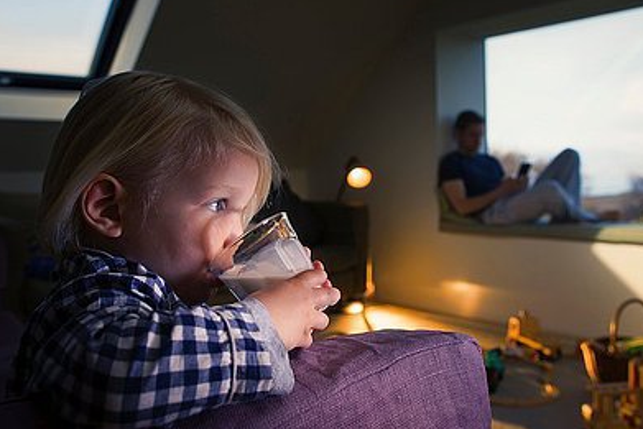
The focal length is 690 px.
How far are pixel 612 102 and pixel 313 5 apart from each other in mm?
1795

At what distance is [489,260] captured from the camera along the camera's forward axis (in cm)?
391

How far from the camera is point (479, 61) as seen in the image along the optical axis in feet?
14.3

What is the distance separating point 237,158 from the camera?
812 mm

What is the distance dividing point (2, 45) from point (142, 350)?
366cm

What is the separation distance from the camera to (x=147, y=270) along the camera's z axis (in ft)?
2.40

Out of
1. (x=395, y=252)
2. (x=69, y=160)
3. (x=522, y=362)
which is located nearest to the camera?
(x=69, y=160)

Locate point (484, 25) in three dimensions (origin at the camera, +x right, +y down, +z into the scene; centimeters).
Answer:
(94, -109, 395)

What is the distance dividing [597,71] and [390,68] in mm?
1255

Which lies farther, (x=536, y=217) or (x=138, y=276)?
(x=536, y=217)

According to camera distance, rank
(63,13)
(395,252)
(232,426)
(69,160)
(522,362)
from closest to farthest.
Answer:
(232,426), (69,160), (522,362), (63,13), (395,252)

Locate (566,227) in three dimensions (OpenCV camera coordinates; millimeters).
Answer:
(1267, 68, 3563)

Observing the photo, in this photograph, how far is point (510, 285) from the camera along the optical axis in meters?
3.82

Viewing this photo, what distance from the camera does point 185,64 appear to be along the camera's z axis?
155 inches

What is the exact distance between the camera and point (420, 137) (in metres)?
4.28

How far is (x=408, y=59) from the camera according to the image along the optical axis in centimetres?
432

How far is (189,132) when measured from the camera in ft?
2.57

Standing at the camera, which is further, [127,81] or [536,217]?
[536,217]

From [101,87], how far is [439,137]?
139 inches

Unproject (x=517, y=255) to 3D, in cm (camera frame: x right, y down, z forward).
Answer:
(107, 22, 377)

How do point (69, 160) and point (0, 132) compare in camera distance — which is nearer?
point (69, 160)

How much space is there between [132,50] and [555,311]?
8.76 feet

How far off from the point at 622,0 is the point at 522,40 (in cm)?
89
